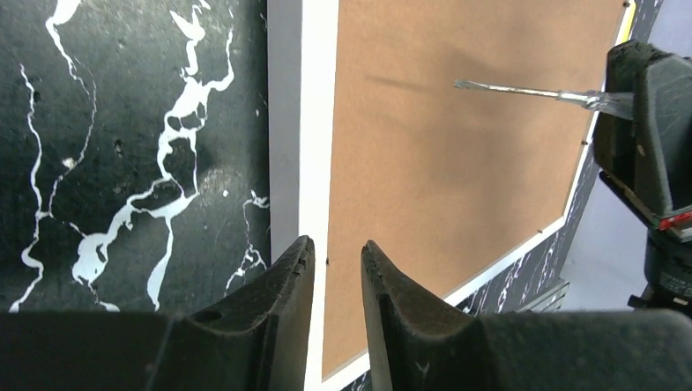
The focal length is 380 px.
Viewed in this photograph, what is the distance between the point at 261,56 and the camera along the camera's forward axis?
0.164 meters

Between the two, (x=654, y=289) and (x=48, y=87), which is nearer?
(x=48, y=87)

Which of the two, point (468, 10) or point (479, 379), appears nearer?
point (479, 379)

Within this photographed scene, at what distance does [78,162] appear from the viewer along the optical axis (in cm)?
13.0

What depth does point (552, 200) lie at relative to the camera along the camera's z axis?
1.464 feet

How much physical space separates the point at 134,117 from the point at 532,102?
0.305m

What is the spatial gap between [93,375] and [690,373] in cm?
4.8

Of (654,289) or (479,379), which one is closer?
(479,379)

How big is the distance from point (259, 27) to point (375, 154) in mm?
85

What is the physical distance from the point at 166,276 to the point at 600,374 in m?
0.170

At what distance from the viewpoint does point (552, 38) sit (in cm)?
31.2

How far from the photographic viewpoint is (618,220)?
27.58 inches

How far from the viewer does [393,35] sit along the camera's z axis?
0.614 feet

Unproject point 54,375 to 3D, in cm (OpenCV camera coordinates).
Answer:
(-2.4, 1.5, 3.0)

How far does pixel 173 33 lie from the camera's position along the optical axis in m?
0.138

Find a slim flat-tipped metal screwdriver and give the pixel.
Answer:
(522, 92)

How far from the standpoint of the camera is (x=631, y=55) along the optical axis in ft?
0.564

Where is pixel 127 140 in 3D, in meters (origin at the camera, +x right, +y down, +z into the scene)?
(-0.080, -0.020, 0.138)
